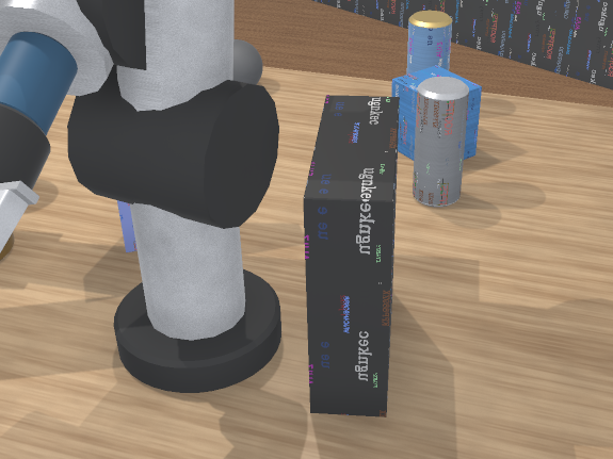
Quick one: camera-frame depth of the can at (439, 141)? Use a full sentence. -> From the viewpoint of this photo, the can at (439, 141) is 898 millimeters away.
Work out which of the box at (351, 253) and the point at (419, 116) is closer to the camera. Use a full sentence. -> In this photo, of the box at (351, 253) and the point at (419, 116), the one closer to the camera is the box at (351, 253).
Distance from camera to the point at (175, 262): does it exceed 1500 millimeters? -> No.
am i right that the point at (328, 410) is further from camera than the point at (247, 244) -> No.
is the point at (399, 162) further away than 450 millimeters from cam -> Yes.
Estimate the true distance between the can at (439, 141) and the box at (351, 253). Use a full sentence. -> Between the can at (439, 141) and the box at (351, 253), the distance is 333 millimeters.
